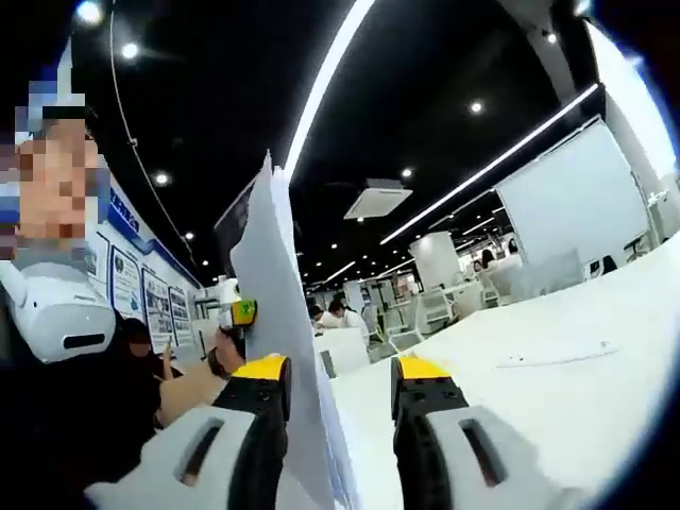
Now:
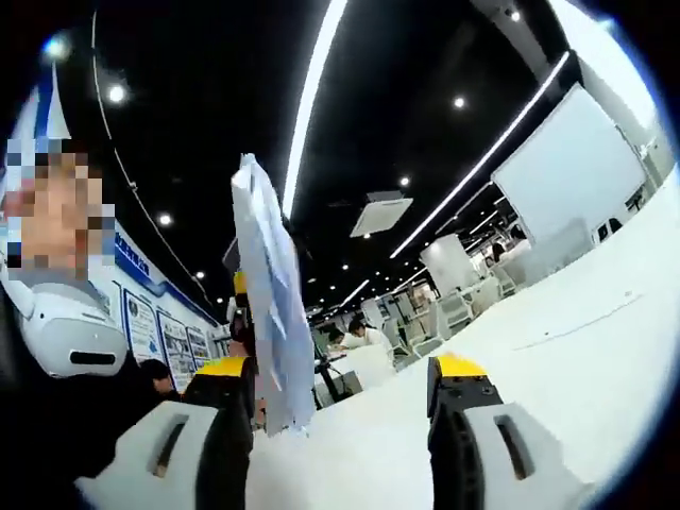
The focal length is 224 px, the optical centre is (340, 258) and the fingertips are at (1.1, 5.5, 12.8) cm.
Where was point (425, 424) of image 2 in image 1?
[390, 426]
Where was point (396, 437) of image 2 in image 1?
[365, 432]
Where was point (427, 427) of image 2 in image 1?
[392, 429]
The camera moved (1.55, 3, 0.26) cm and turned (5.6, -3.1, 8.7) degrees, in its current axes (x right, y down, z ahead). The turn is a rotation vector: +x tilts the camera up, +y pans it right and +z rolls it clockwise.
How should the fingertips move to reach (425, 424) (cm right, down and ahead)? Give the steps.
Match in image 1: (390, 426)
Lens distortion: too large to triangulate
Depth ≈ 25.6 cm
Right of the camera ≈ 13.1 cm
Down from the camera ≈ 25.7 cm
From the fingertips = (right, down, depth) - fingertips = (13.1, 25.7, 25.6) - (1.1, 5.5, 12.8) = (12.0, 20.2, 12.8) cm
If I closed now, would that point be between the fingertips? no
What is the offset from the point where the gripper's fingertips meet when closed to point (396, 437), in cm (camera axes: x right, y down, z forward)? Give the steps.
Match in image 1: (365, 432)
Lens distortion: too large to triangulate
Depth ≈ 25.6 cm
Right of the camera ≈ 8.7 cm
Down from the camera ≈ 27.8 cm
From the fingertips = (right, down, depth) - fingertips = (8.7, 27.8, 25.6) - (1.1, 5.5, 12.8) = (7.6, 22.3, 12.8) cm
If I closed now, would that point be between the fingertips? no
